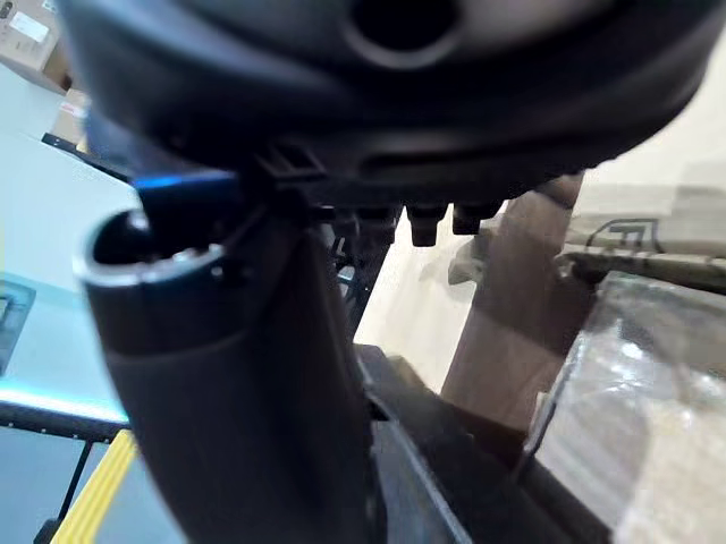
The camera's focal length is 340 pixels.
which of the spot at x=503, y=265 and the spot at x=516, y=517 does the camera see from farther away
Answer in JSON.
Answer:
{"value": "spot at x=503, y=265"}
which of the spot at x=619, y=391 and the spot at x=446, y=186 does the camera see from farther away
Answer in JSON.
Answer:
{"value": "spot at x=619, y=391"}
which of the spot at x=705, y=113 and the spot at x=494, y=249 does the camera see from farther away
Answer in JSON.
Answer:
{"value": "spot at x=494, y=249"}
